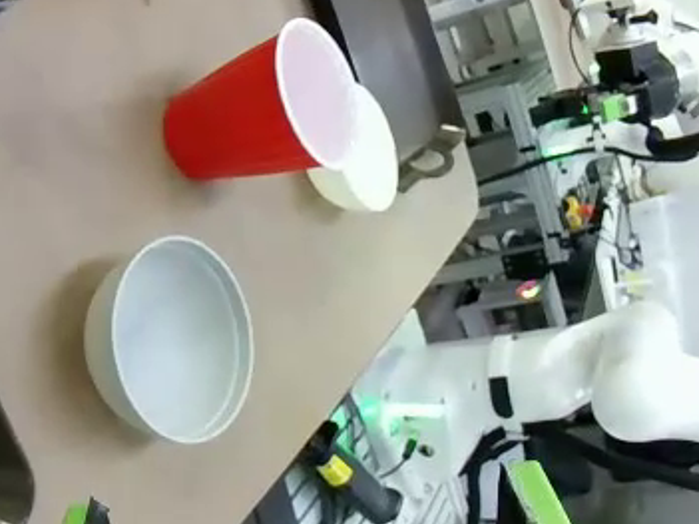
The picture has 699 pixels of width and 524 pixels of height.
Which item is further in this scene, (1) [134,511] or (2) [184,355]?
(2) [184,355]

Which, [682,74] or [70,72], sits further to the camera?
[682,74]

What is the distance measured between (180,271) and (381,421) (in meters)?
0.558

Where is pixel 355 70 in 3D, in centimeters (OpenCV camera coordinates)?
(0.8, -19.4, 71.8)

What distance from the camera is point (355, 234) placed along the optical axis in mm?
671

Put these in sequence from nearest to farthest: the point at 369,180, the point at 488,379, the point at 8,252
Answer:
the point at 8,252, the point at 369,180, the point at 488,379

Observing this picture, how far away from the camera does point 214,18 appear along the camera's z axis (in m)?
0.528

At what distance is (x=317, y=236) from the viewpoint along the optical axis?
0.613 m

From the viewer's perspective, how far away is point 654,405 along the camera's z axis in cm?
72.3

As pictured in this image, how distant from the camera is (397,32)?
848 millimetres

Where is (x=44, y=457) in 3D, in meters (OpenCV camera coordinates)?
(-0.154, 0.102, 0.338)

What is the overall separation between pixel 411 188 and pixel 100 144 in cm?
45.7

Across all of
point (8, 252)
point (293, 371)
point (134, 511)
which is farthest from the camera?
point (293, 371)

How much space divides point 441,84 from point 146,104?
0.555m

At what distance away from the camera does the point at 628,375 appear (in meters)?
0.732

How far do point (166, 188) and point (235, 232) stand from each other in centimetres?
7.4

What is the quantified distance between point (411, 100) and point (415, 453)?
17.95 inches

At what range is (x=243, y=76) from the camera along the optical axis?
409 millimetres

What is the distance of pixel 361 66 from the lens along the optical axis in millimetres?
737

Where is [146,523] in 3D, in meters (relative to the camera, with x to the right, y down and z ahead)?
(-0.115, 0.154, 0.391)

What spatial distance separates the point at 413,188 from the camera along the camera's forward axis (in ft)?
2.653

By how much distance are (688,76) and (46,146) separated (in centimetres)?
69.1

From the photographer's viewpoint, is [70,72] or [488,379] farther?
[488,379]
